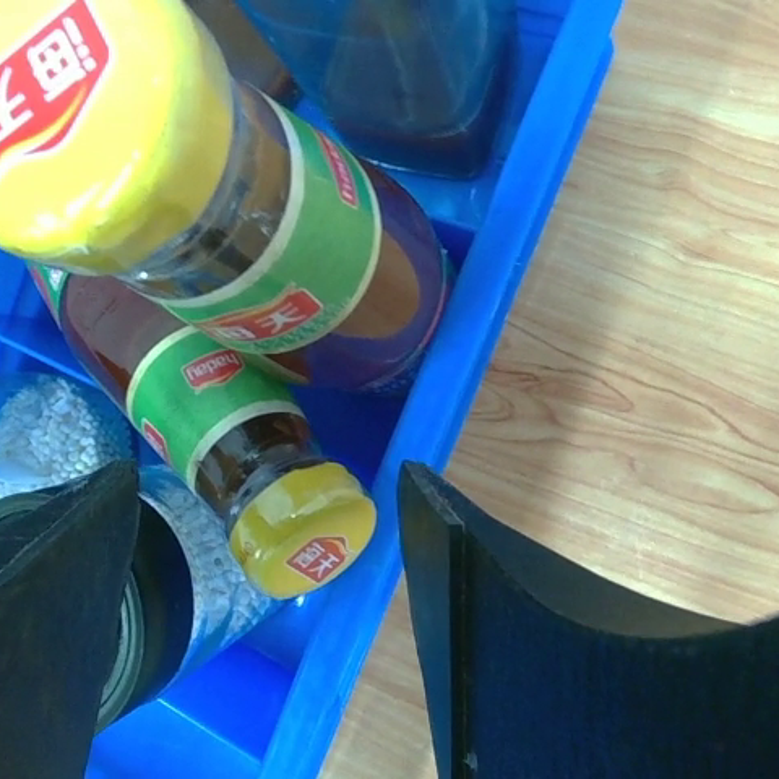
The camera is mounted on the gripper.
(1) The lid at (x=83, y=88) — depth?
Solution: About 0.070 metres from the camera.
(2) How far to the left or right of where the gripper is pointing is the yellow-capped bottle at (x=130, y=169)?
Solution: My estimate is 0.010 metres to the left.
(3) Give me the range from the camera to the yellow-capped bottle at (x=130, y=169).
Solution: The camera is 0.070 metres from the yellow-capped bottle at (x=130, y=169).
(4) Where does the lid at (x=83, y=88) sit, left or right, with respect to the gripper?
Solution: left
